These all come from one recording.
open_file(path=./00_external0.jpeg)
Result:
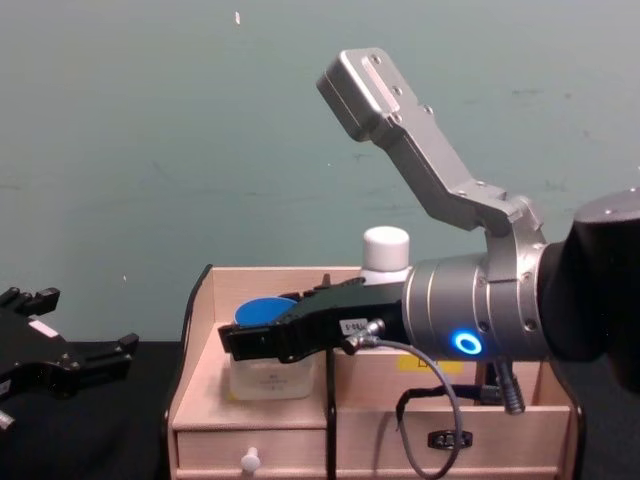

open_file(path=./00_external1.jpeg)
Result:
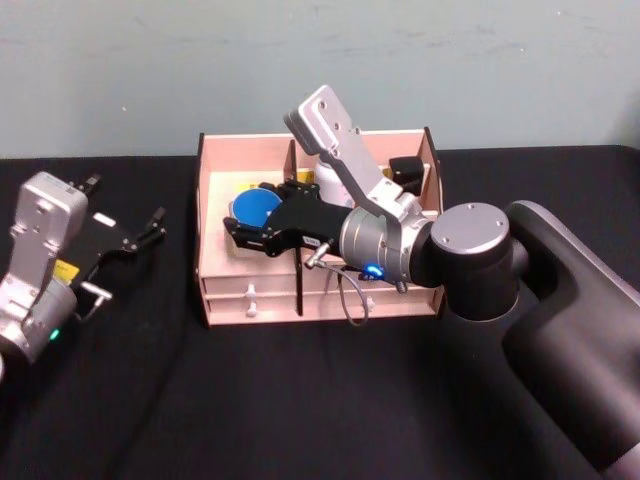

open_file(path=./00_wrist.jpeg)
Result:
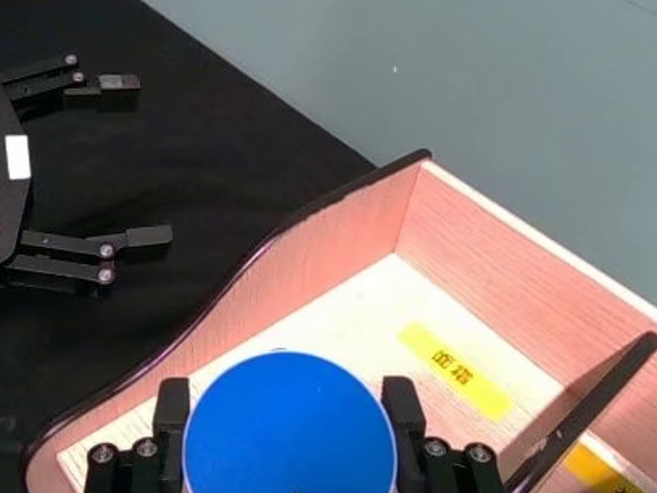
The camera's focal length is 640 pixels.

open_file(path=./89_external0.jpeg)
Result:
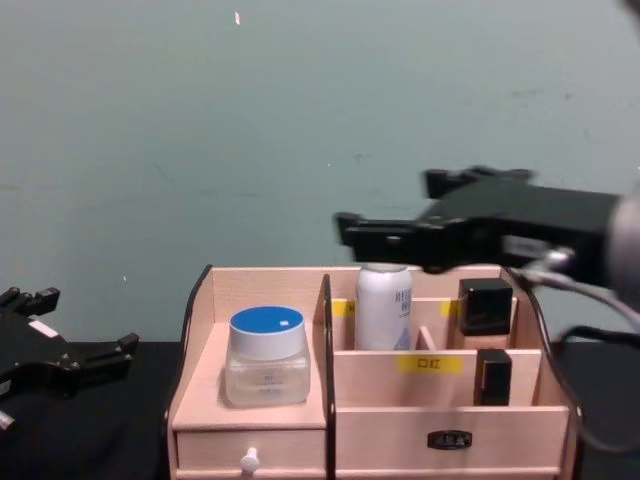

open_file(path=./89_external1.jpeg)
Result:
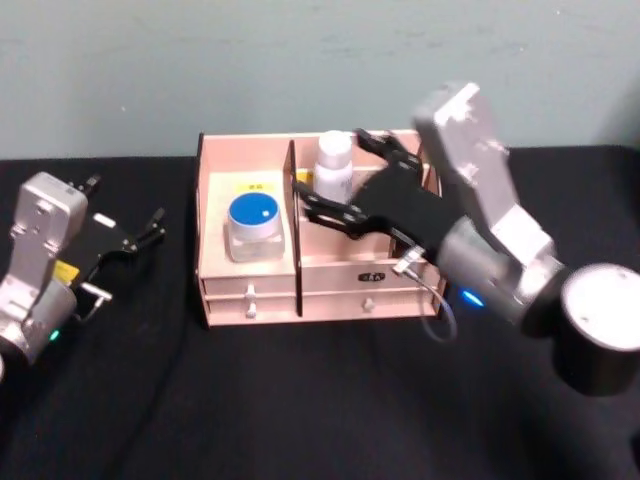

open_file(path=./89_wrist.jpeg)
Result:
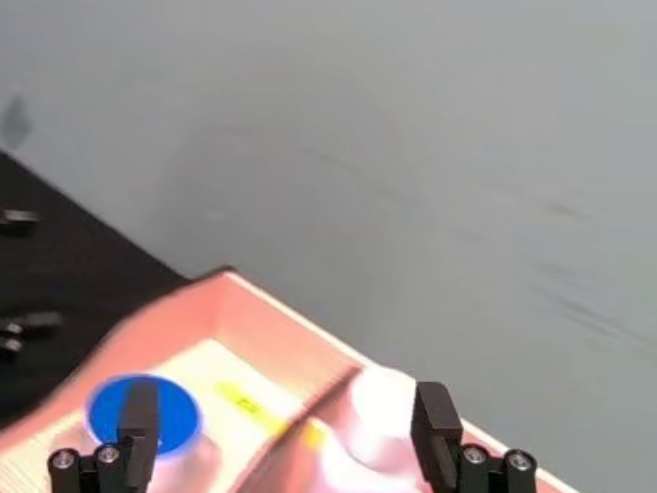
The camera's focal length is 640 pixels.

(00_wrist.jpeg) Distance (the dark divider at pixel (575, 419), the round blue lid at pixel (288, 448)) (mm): 97
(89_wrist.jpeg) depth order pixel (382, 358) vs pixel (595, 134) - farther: pixel (382, 358)
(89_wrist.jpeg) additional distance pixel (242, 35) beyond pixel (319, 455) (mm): 258
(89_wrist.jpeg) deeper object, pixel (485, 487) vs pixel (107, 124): pixel (107, 124)
